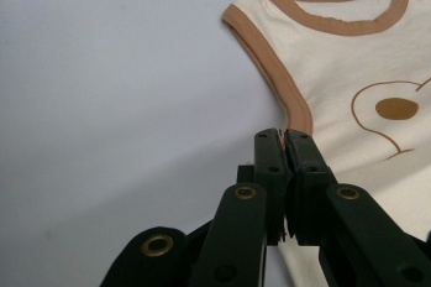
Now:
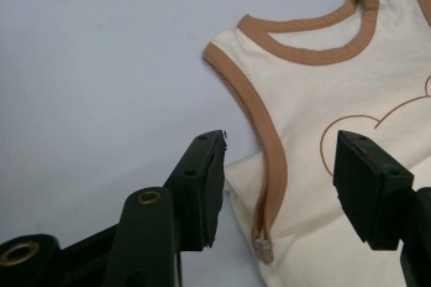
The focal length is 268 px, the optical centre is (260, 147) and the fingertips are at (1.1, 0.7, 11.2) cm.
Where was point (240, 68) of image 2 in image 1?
[262, 33]
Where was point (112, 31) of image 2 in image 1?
out of view
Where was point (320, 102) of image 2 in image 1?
[350, 68]
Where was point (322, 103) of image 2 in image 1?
[353, 70]
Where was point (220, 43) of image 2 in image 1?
[242, 5]
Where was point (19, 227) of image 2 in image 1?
[28, 233]
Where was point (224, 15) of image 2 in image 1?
out of view
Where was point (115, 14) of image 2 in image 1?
out of view
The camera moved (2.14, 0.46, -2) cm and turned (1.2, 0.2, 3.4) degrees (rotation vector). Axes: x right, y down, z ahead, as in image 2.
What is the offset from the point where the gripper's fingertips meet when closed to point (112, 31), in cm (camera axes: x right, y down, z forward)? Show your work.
Match in image 1: out of view, so can't triangulate
Estimated depth ≈ 18.9 cm
Right of the camera = (x - centre x) × depth / focal length = (112 - 260) × 18.9 / 268 = -10.4 cm
Down from the camera = (y - centre y) × depth / focal length = (31 - 147) × 18.9 / 268 = -8.2 cm
From the fingertips = (right, down, depth) - fingertips = (-10.4, -8.2, 18.9) - (1.1, 0.7, 11.2) = (-11.5, -8.9, 7.7) cm
Between the fingers? no
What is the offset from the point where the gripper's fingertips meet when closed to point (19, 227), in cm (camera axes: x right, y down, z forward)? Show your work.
Match in image 1: (28, 233)
Lens distortion: small
With the camera's turn undone = (28, 233) rotated by (-1.2, -0.2, -3.4) degrees = (30, 253)
Disparity in y = 253 - 227 = 26 px
Pixels from centre = 253 - 147 = 106 px
Depth = (focal length × move down - pixels from centre × move ahead) / disparity = (268 × 0.46 - 106 × (-2)) / 26 = (123.28 - (-212)) / 26 = 335.28 / 26 = 12.9 cm
Right of the camera = (x - centre x) × depth / focal length = (19 - 260) × 12.9 / 268 = -11.6 cm
Down from the camera = (y - centre y) × depth / focal length = (227 - 147) × 12.9 / 268 = 3.9 cm
From the fingertips = (right, down, depth) - fingertips = (-11.6, 3.9, 12.9) - (1.1, 0.7, 11.2) = (-12.7, 3.2, 1.7) cm
Between the fingers? no
